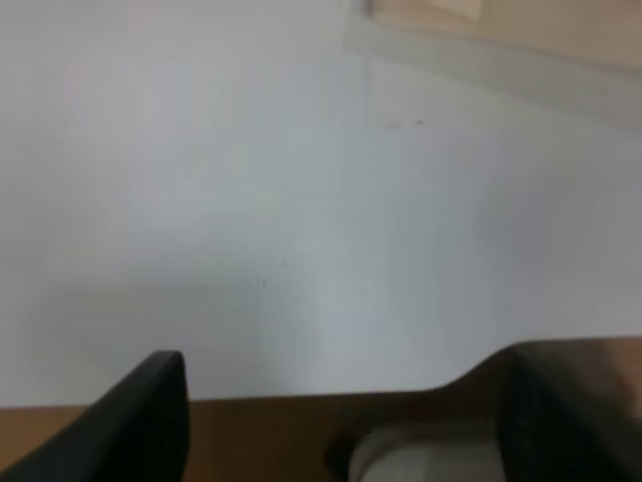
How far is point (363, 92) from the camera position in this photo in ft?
1.095

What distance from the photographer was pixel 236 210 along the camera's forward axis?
1.091 ft

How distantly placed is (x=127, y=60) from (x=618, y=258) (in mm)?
286

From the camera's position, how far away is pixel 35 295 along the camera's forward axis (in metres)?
0.334

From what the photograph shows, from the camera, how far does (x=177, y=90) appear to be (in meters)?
0.336

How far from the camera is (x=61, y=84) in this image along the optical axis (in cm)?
33.7

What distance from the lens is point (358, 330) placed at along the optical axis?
32.9 centimetres

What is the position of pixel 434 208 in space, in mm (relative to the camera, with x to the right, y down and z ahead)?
(62, -16, 331)

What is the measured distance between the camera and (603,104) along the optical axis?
33.3cm

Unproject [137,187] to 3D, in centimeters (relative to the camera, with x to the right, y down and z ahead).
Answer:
(-9.9, -2.7, 33.5)

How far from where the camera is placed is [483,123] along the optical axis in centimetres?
33.3

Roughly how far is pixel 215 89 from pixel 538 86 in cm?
17.6

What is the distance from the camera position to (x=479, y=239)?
0.330 m

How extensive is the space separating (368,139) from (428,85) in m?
0.044

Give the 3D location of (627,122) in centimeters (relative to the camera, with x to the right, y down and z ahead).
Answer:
(16.6, -6.2, 33.2)

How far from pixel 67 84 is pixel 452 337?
0.822 ft

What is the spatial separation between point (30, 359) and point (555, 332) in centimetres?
28.3

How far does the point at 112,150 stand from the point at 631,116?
0.924ft
